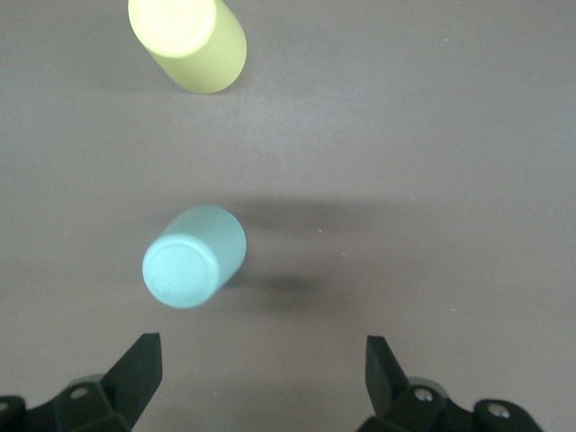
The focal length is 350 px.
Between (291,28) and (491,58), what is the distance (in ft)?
0.578

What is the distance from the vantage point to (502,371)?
0.351 m

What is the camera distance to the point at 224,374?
0.353 meters

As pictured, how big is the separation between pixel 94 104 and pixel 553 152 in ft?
1.368

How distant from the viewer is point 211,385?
13.98 inches

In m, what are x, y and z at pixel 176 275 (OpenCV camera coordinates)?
(-0.081, 0.042, 0.247)

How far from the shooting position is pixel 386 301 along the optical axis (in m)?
0.338

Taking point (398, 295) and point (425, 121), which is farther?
point (398, 295)

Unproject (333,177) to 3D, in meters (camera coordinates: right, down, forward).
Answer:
(0.039, -0.036, 0.318)

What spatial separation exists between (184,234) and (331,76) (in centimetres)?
18.4

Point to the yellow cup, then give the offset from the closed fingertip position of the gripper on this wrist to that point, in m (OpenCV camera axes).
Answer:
[190,40], offset (-0.054, -0.173, 0.059)

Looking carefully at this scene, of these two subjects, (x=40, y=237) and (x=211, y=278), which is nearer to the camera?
(x=211, y=278)

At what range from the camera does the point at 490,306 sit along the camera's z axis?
339 mm

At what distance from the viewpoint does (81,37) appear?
11.73 inches

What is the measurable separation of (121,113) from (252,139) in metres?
0.119

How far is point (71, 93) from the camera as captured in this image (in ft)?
1.004

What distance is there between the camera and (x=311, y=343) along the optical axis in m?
0.346

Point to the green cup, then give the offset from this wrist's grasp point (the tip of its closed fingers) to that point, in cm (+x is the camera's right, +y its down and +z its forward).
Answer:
(193, 256), offset (-5.7, -3.2, 8.1)
